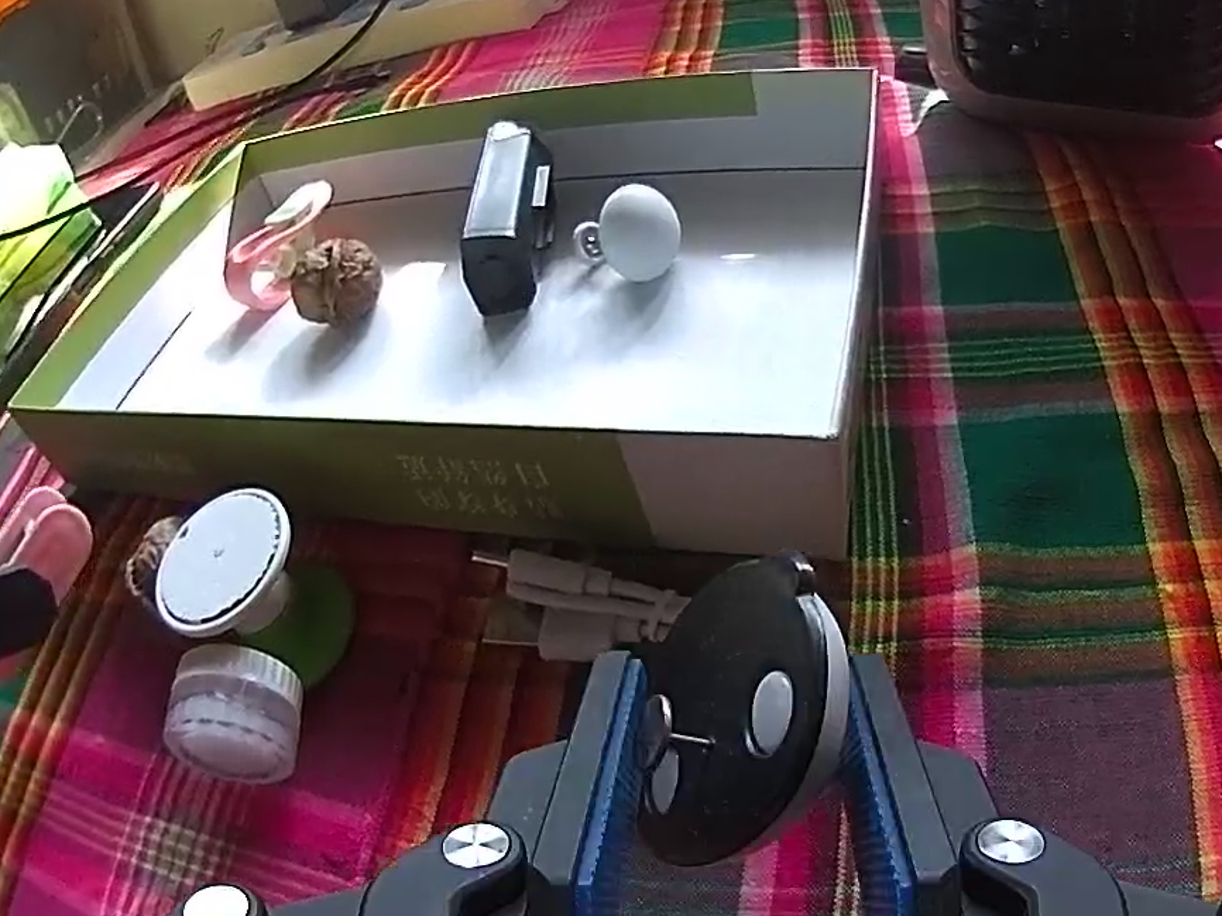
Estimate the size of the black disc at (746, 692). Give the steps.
Actual span: about 3.8 cm
Opposite edges: (734, 854), (757, 560)
Apparent span = sqrt((757 - 734)^2 + (854 - 560)^2) = 295 px
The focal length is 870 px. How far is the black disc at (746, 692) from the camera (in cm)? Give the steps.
Depth = focal length * actual span / apparent span = 870 * 3.8 / 295 = 11.2 cm
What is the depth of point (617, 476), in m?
0.156
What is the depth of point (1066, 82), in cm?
24.3
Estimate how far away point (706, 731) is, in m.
0.109
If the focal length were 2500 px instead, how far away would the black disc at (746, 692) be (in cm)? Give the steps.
Depth = focal length * actual span / apparent span = 2500 * 3.8 / 295 = 32.2 cm
